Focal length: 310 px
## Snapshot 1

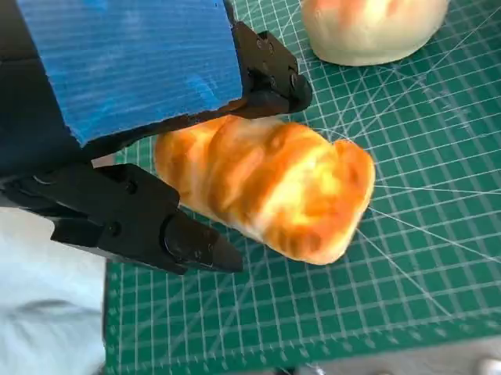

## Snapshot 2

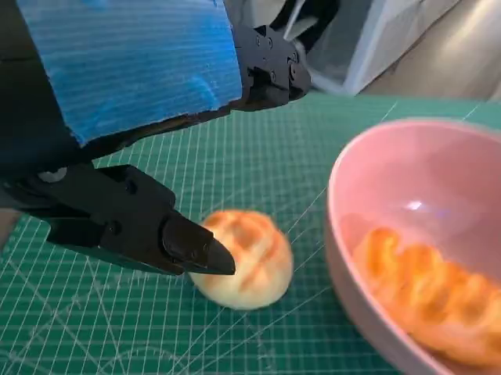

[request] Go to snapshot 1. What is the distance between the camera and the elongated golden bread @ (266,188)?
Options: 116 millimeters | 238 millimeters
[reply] 116 millimeters
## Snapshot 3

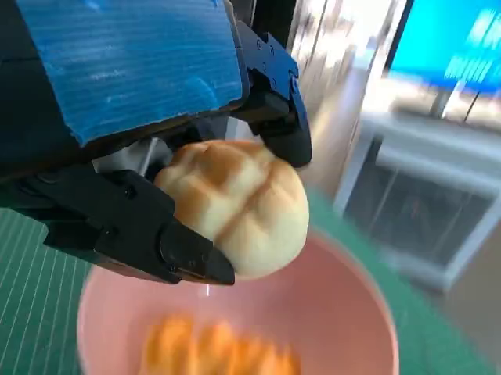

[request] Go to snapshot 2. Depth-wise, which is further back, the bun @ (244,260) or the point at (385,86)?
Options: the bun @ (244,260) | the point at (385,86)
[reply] the point at (385,86)
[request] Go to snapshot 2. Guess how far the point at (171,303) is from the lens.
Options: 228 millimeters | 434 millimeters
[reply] 228 millimeters
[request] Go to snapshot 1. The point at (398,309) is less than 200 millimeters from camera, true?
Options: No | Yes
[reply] Yes
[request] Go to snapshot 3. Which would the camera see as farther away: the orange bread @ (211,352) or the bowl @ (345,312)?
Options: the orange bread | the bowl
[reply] the bowl
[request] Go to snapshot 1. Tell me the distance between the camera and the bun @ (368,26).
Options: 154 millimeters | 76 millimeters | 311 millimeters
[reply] 154 millimeters
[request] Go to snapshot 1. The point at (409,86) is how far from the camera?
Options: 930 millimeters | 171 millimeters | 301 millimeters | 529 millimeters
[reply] 171 millimeters
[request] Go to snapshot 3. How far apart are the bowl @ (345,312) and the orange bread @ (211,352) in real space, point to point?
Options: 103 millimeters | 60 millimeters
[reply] 103 millimeters
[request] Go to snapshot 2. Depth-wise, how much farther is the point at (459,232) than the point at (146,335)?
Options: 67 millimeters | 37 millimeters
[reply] 37 millimeters
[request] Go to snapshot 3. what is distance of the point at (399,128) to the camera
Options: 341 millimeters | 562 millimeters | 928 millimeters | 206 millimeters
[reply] 928 millimeters
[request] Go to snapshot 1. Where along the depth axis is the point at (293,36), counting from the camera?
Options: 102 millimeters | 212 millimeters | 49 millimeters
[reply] 212 millimeters
